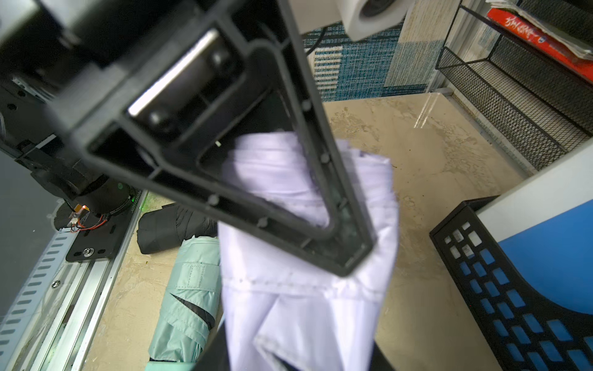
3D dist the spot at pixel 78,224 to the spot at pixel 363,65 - 69 cm
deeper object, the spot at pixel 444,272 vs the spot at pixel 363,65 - The spot at pixel 363,65
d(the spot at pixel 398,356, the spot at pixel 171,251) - 34 cm
